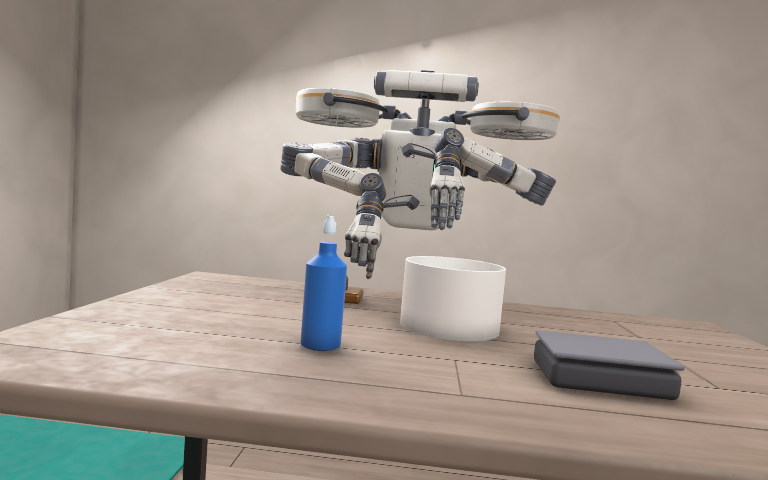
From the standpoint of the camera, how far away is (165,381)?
2.097 feet

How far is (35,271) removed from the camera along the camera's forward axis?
3010 mm

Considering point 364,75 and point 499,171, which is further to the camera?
point 364,75

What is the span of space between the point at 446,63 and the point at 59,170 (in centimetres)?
242.5

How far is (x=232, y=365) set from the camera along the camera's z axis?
71.6 centimetres

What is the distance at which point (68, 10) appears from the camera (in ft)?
10.11

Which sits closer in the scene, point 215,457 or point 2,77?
point 215,457

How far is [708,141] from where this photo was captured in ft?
9.65

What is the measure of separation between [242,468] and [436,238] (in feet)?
5.60

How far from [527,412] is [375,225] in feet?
2.02

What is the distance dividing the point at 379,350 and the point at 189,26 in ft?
9.73

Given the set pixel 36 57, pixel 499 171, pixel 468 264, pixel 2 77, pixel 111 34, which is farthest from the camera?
pixel 111 34

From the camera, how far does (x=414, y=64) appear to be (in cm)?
304.0

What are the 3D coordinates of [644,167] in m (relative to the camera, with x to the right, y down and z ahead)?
(1.510, -0.420, 2.980)

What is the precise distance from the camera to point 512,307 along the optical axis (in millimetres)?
1305

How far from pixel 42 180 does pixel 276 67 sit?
59.66 inches

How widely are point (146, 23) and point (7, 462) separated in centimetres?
251.1

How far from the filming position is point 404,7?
302.0 centimetres

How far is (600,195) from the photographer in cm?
301.2

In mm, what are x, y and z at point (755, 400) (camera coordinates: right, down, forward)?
(546, 236, 756)

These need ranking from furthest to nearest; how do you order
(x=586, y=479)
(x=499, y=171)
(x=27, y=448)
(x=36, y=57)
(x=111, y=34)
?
1. (x=111, y=34)
2. (x=36, y=57)
3. (x=27, y=448)
4. (x=499, y=171)
5. (x=586, y=479)

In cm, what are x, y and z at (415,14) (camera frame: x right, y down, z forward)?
(18.5, -132.3, 301.8)
